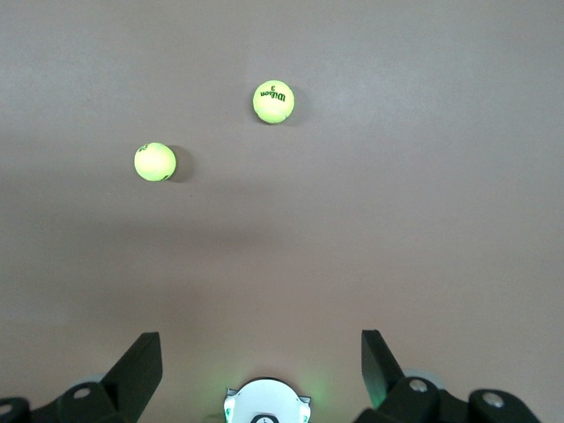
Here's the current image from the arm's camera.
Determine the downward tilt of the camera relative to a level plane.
Roughly 77 degrees.

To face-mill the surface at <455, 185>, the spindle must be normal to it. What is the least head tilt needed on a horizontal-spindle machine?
Roughly 90 degrees.

